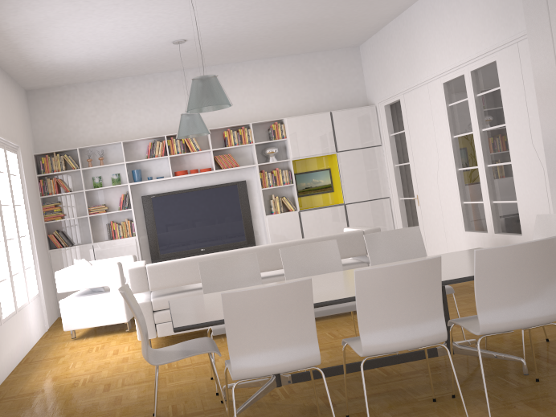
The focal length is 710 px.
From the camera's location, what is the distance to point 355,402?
4516 mm

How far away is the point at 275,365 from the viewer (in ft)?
12.1

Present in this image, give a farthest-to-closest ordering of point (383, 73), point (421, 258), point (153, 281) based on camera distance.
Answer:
point (383, 73)
point (153, 281)
point (421, 258)

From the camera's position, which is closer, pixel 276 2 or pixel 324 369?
pixel 324 369

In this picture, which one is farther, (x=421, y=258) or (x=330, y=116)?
(x=330, y=116)

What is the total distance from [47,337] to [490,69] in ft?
20.1

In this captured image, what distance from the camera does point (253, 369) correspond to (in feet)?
12.1

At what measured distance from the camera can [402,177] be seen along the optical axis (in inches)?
442

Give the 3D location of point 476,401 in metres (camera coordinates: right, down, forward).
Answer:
(1.16, 1.13, 4.24)

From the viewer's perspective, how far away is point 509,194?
779 cm

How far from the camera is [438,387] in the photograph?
15.1 ft

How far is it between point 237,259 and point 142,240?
18.5ft

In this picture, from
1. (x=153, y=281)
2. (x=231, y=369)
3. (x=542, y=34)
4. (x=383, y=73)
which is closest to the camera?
(x=231, y=369)

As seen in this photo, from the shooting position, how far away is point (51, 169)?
34.7 ft

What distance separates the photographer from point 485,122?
8.06 meters

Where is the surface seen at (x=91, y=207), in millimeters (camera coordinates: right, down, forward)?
(-2837, -12, 10668)

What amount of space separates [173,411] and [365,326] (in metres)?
1.76

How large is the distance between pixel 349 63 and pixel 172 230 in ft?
13.0

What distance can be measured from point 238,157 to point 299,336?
25.4 feet

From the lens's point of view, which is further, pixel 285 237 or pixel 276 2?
pixel 285 237

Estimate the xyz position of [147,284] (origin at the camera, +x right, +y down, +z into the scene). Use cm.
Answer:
(-130, 76, 700)

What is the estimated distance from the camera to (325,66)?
1163cm

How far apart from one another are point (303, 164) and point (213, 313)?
7392 mm
